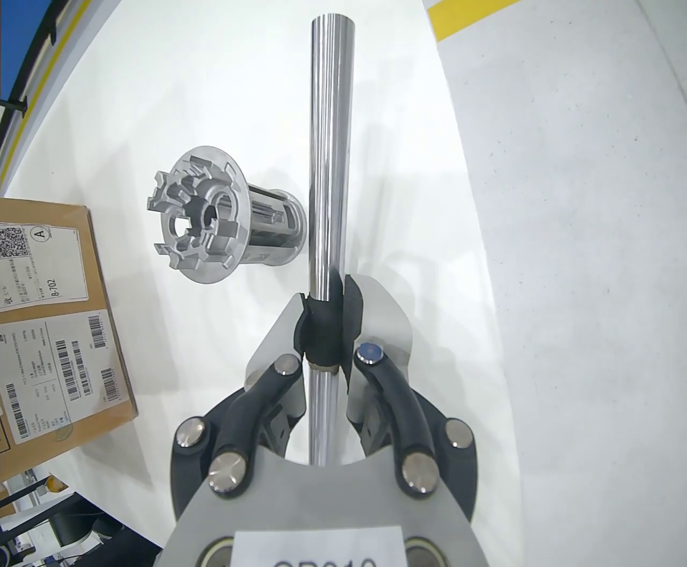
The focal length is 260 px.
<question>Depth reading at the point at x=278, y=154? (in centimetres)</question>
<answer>15.9 cm</answer>
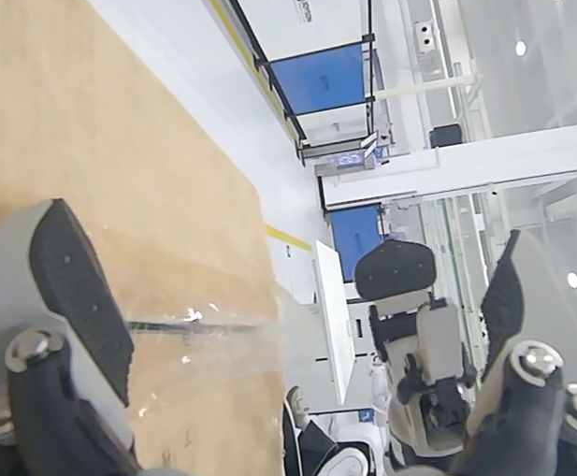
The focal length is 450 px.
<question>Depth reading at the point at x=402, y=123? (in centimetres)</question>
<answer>921.8 cm</answer>
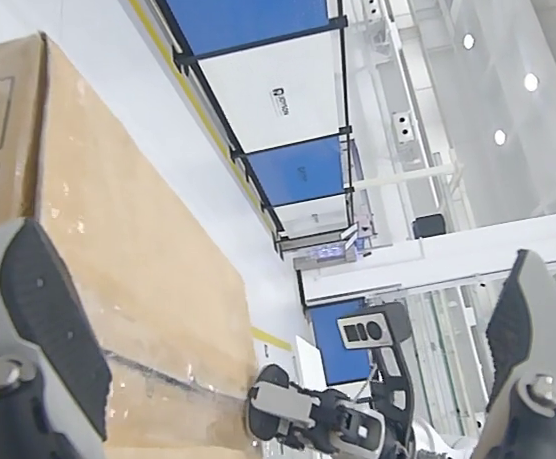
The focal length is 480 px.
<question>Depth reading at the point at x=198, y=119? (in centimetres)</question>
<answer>365.2 cm</answer>
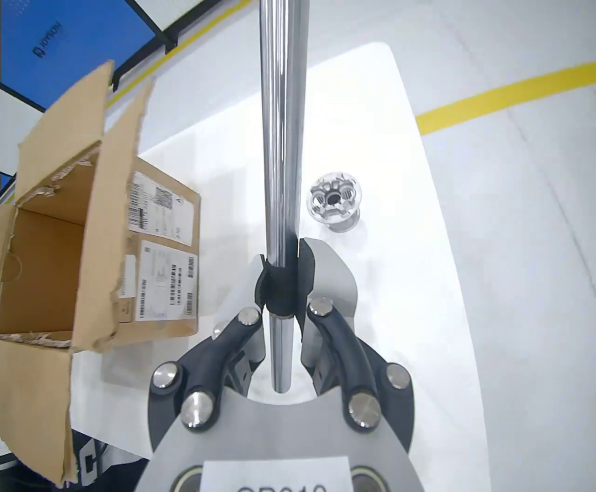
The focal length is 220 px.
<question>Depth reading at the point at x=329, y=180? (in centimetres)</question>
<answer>24.4 cm</answer>
